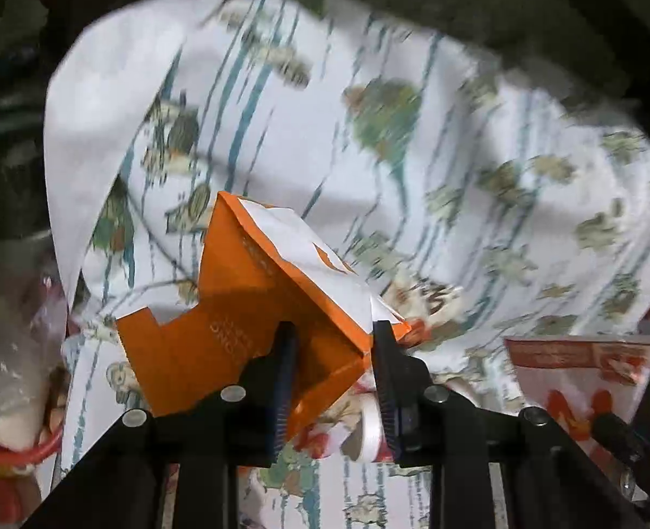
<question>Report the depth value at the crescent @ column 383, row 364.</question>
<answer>I don't see a crescent.</answer>
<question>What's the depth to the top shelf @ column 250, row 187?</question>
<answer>This photo doesn't show any top shelf.</answer>
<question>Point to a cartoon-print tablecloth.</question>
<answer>column 470, row 182</answer>
